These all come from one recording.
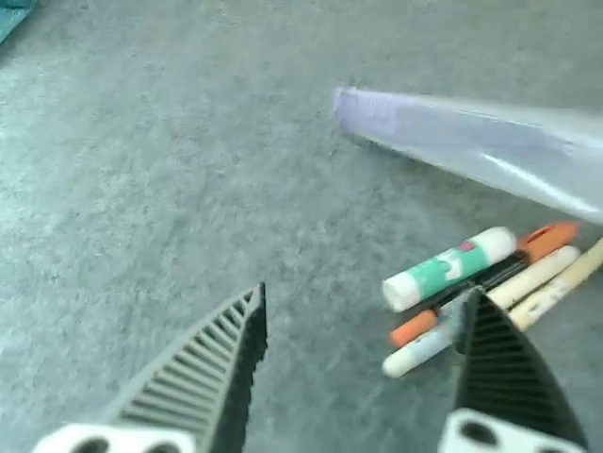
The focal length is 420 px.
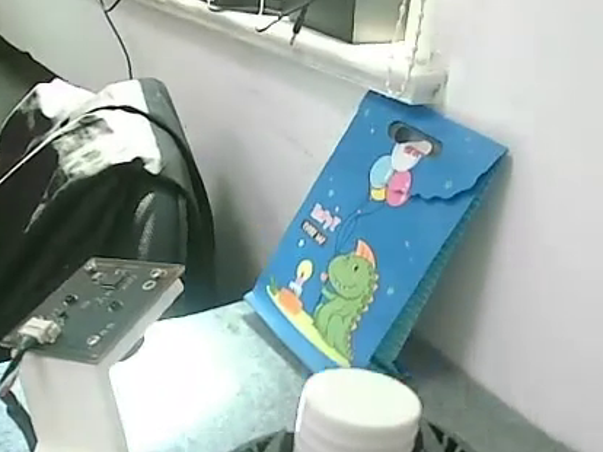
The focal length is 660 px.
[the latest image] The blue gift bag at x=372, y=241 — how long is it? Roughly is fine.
The real-world length of the blue gift bag at x=372, y=241 comes to approximately 264 millimeters.
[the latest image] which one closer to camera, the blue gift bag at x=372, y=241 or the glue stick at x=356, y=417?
Of the blue gift bag at x=372, y=241 and the glue stick at x=356, y=417, the lower depth value goes to the glue stick.
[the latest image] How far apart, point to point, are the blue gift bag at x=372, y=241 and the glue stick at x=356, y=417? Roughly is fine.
The blue gift bag at x=372, y=241 and the glue stick at x=356, y=417 sit about 497 millimeters from each other.
